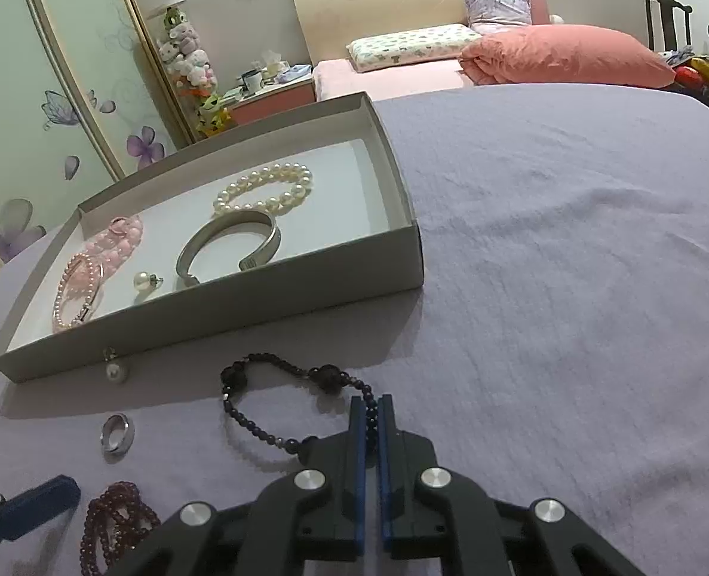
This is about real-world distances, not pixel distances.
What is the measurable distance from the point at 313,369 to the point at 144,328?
9.3 cm

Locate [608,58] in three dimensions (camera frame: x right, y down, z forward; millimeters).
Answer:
(786, -757, 782)

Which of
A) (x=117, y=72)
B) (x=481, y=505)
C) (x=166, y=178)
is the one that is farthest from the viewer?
(x=117, y=72)

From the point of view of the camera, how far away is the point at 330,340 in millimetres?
155

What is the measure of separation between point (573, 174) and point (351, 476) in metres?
0.225

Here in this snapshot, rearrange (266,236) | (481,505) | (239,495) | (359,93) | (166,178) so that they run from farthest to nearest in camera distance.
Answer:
(166,178), (359,93), (266,236), (239,495), (481,505)

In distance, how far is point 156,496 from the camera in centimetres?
12.0

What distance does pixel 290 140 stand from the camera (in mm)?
300

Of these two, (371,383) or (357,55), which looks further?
(357,55)

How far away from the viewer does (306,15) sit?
160.8cm

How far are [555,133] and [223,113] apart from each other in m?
2.008

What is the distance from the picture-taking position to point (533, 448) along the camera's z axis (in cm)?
10.4

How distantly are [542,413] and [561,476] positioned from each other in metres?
0.024

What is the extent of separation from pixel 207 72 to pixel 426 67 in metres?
1.196

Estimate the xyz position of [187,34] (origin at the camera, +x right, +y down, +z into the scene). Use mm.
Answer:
(-907, -1385, 1486)

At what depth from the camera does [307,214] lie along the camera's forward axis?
0.736 ft

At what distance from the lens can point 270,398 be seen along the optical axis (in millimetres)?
142

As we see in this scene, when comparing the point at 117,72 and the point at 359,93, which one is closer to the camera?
the point at 359,93

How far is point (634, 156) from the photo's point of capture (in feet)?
0.684

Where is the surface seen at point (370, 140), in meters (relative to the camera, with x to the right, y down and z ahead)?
(0.012, -0.115, 0.270)

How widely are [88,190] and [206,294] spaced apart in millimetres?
1471

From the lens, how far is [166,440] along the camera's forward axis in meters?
0.138

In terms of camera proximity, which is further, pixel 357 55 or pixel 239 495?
pixel 357 55
